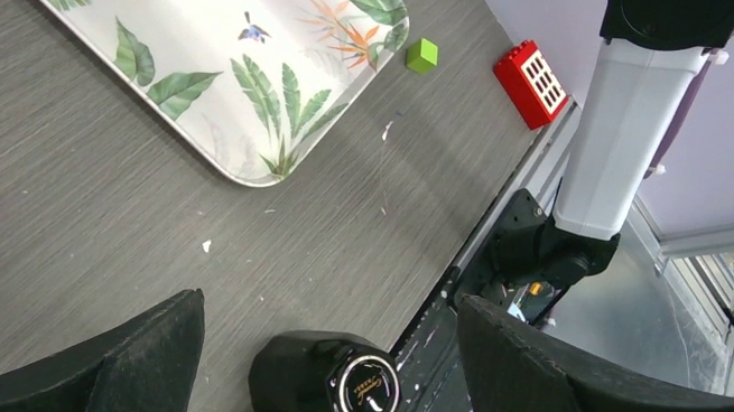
Tap the red block located at 523,73 on its side nearest the black mug. Does it scoot right or left as the camera sees it?
A. left
B. right
Answer: B. right
Suppose the red block located at 523,73 slid a tiny bit left within the picture. Would its on-screen distance from the black mug grow?
A. no
B. yes
Answer: A. no
Sorting objects by depth in ascending order, with depth measured from the camera, which comes last, the black mug or the small green cube located at 421,53?
A. the black mug
B. the small green cube
Answer: B. the small green cube
If the camera's near clipping plane were pushed steadily outward, which of the black mug or the small green cube located at 421,53 would get clipped first?
A. the small green cube
B. the black mug
Answer: B. the black mug
